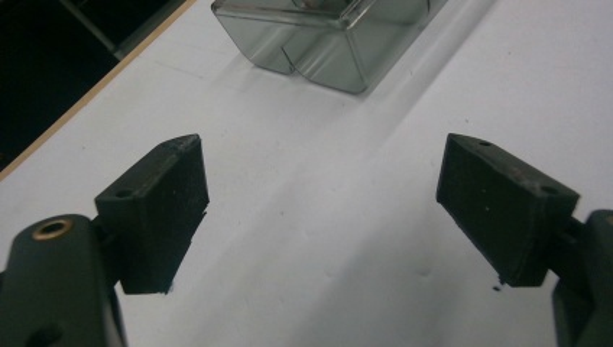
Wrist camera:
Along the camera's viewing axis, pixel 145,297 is 16 cm out.
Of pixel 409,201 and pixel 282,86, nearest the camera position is pixel 409,201.
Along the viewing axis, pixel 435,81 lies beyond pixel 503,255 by 8 cm.
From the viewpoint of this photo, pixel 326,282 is 13 cm away.
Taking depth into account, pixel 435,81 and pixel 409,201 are 7 cm apart.
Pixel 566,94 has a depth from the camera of 13 cm.
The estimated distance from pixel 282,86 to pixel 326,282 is 14 cm.
